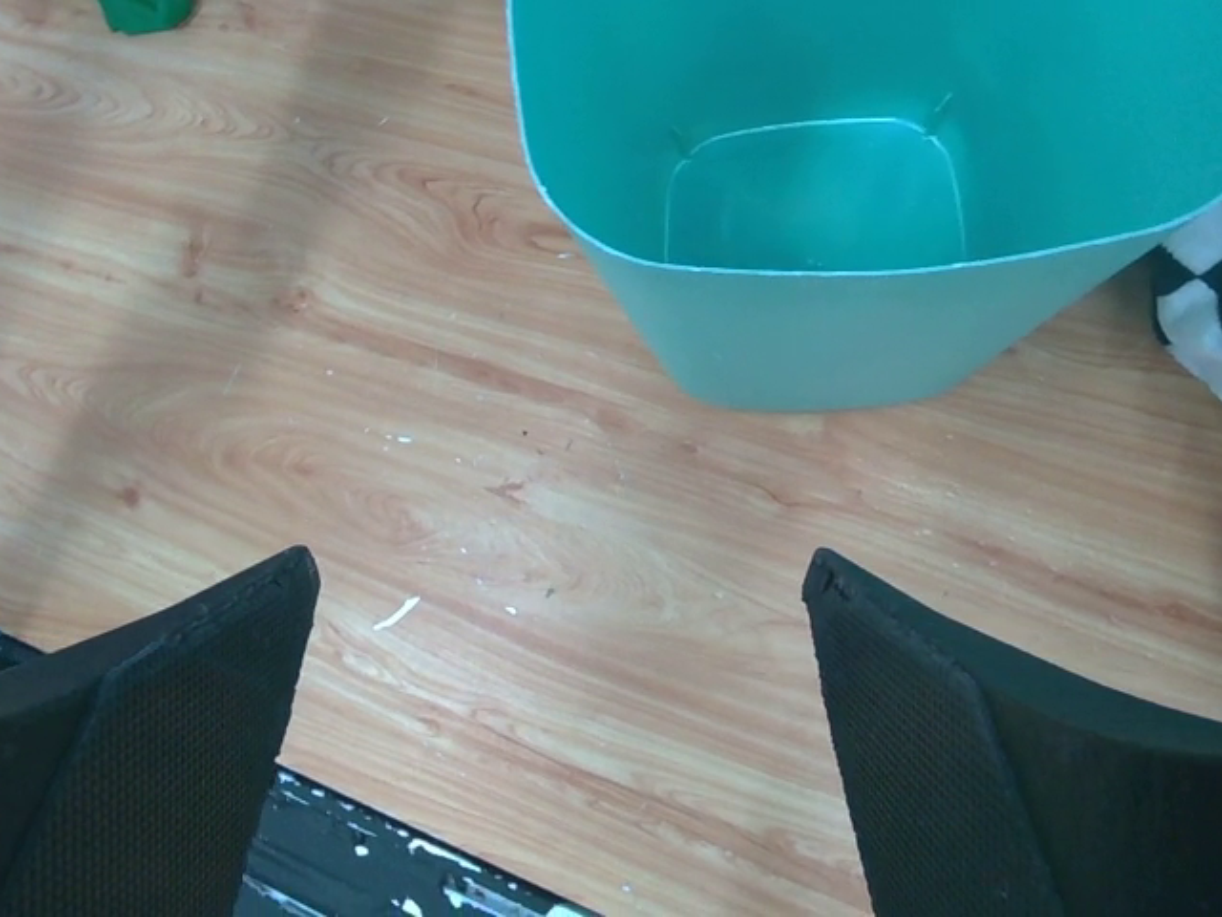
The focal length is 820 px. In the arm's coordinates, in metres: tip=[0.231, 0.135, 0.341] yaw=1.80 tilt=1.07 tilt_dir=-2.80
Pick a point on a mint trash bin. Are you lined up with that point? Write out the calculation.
Mint trash bin: at (852, 176)
Going straight down, the gripper lands at: (694, 598)
Error right in the picture ≈ 0.099 m
Error up in the picture ≈ 0.244 m
Picture right, in the arm's axes = (cos(yaw), sin(yaw)) = (cos(1.80), sin(1.80)) = (-0.227, 0.974)
Picture up, in the arm's axes = (-sin(yaw), cos(yaw)) = (-0.974, -0.227)
Move = error right × picture right + error up × picture up = 0.099 × (-0.227, 0.974) + 0.244 × (-0.974, -0.227) = (-0.260, 0.041) m
Goal = tip + move = (0.231, 0.135) + (-0.260, 0.041) = (-0.029, 0.176) m
Distance to move = √((-0.260)² + 0.041²) = 0.263 m
Lined up (within 0.02 m)? 0.263 ≥ 0.02, so no
